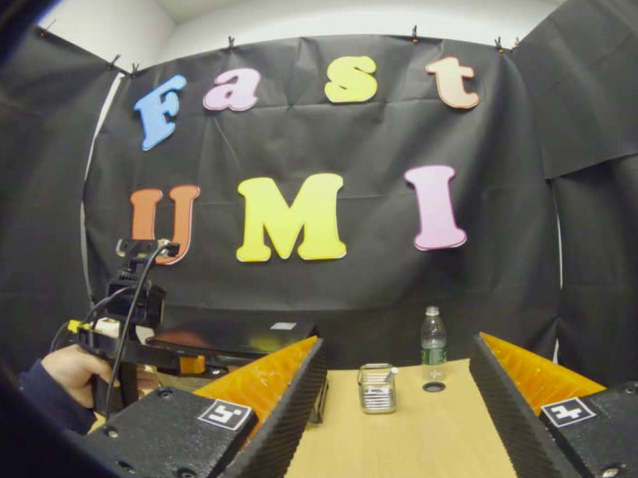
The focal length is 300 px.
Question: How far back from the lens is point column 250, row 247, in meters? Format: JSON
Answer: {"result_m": 0.971}

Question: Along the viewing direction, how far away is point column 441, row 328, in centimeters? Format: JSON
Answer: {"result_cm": 65.7}

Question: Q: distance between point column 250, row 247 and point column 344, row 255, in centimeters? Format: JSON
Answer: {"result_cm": 31.6}

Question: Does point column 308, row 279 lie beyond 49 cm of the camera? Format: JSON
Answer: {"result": true}

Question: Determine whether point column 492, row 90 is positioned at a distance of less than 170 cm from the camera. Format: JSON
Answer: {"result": true}

